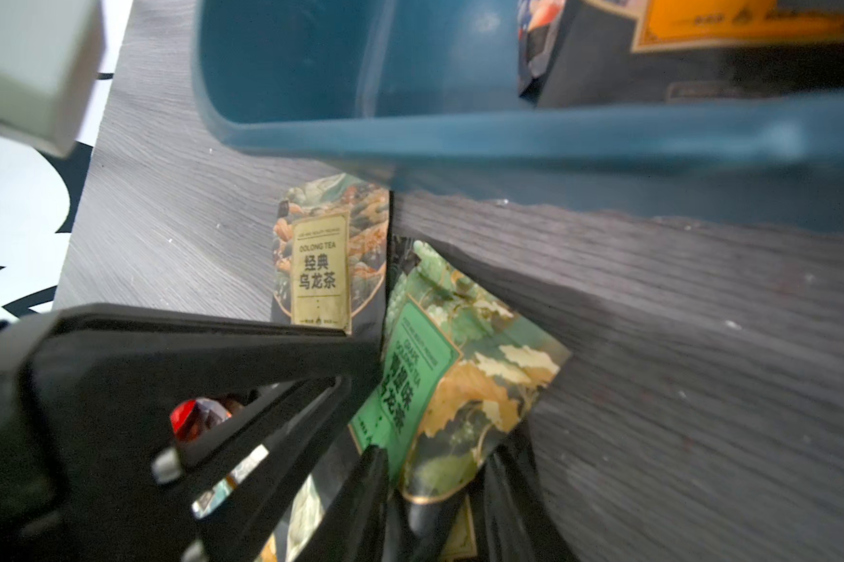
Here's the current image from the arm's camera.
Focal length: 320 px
the yellow label near (321, 306) left-right offset from the gripper axis = 5.2 centimeters to the left
remaining end effector advance to the yellow label near (321, 306) = 5.3 centimeters
